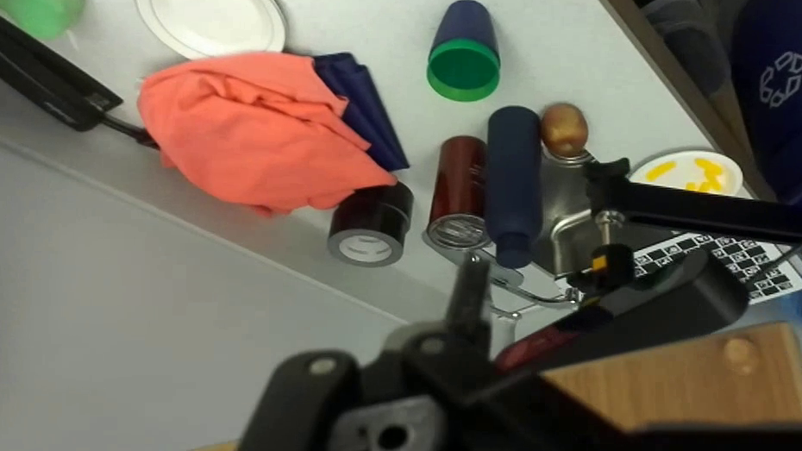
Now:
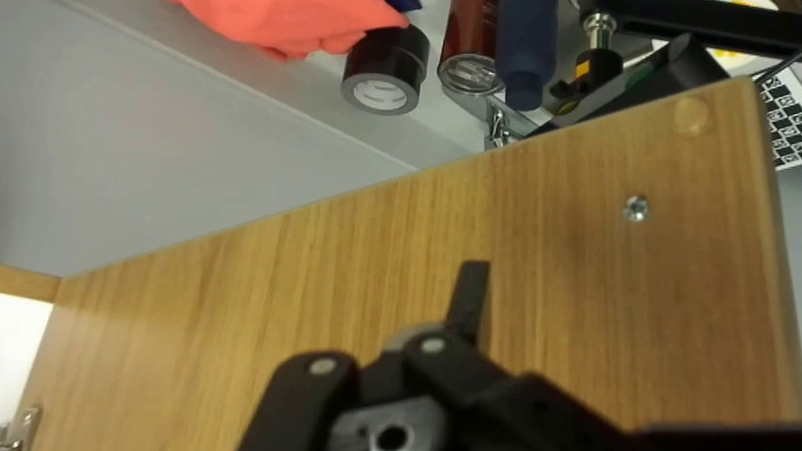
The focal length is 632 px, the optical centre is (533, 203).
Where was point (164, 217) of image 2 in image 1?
[142, 384]
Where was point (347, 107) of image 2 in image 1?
[330, 259]
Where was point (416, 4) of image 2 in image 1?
[404, 164]
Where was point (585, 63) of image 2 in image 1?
[601, 257]
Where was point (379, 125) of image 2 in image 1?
[362, 276]
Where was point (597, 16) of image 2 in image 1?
[607, 213]
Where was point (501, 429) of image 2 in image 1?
on the gripper
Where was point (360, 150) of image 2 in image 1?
[340, 300]
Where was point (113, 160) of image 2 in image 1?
[95, 326]
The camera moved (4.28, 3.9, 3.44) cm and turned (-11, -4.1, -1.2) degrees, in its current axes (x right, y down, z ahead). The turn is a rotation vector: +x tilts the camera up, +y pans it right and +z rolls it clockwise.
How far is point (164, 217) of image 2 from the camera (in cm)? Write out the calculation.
Same point in image 1: (142, 384)
Lens distortion: small
Corrected for the turn = (142, 384) rotated by (11, 4.1, 1.2) degrees = (211, 246)
Parallax in x = 211 - 164 = 47 px
Pixels from centre = 211 - 533 = -322 px
Depth = (focal length * move right - pixels from centre * move ahead) / parallax = (632 * 4.28 - (-322) * 3.44) / 47 = (2704.96 - (-1107.68)) / 47 = 3812.64 / 47 = 81.1 cm
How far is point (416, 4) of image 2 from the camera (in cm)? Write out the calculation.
Same point in image 1: (404, 164)
Lens distortion: small
Corrected for the turn = (404, 164) rotated by (11, 4.1, 1.2) degrees = (450, 38)
Parallax in x = 450 - 416 = 34 px
Pixels from centre = 450 - 533 = -83 px
Depth = (focal length * move right - pixels from centre * move ahead) / parallax = (632 * 4.28 - (-83) * 3.44) / 34 = (2704.96 - (-285.52)) / 34 = 2990.48 / 34 = 88.0 cm
